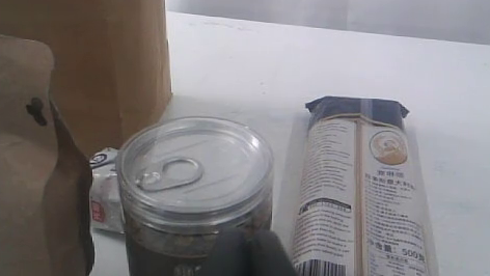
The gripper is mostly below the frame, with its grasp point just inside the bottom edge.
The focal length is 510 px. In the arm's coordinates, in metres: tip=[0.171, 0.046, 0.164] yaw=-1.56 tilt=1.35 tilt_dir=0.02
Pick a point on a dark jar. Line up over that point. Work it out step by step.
Dark jar: pixel (193, 186)
Going straight down, the gripper lands: below the image
Gap right in the image ≈ -0.028 m
Gap up in the image ≈ 0.111 m
Image right, in the arm's axes = (cos(yaw), sin(yaw)) = (cos(-1.56), sin(-1.56)) = (0.011, -1.000)
Image up, in the arm's axes = (-sin(yaw), cos(yaw)) = (1.000, 0.011)
Move = gap right × image right + gap up × image up = -0.028 × (0.011, -1.000) + 0.111 × (1.000, 0.011) = (0.111, 0.029) m
Goal = tip + move = (0.171, 0.046) + (0.111, 0.029) = (0.282, 0.075) m
Length of the move = √(0.111² + 0.029²) = 0.115 m
Lined up to begin with (within 0.02 m)? 0.115 ≥ 0.02, so no
